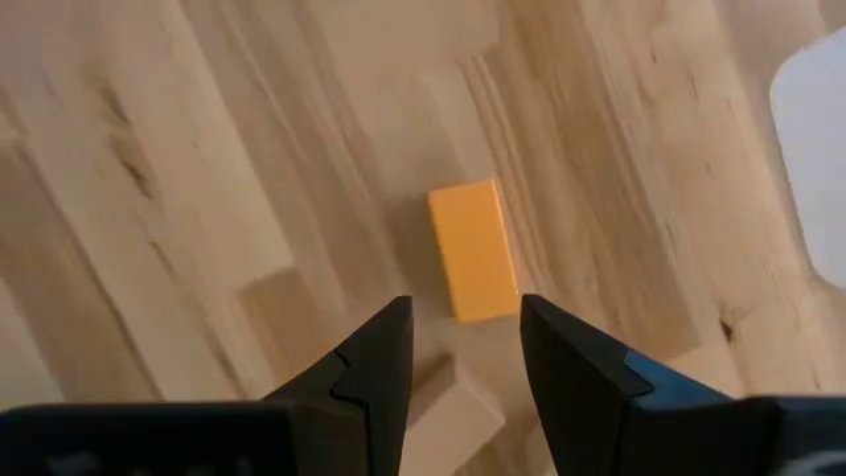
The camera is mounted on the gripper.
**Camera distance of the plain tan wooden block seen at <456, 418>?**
0.182 m

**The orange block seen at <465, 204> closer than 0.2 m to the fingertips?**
yes

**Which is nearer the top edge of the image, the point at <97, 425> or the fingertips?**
the fingertips

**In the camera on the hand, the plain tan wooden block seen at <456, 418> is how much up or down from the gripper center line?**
0.080 m down

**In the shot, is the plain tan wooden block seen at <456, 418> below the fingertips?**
yes

